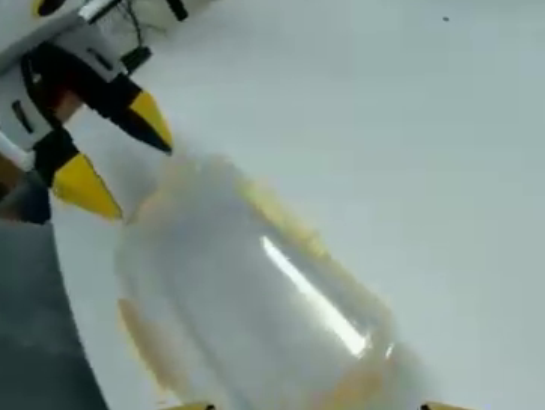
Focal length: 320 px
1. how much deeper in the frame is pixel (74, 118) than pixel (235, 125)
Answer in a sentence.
The difference in camera distance, pixel (74, 118) minus pixel (235, 125), is 22.8 cm.
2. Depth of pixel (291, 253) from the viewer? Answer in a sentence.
Pixel (291, 253) lies at roughly 23.8 cm from the camera.
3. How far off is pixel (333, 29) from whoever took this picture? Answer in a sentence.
The depth of pixel (333, 29) is 38.5 cm.
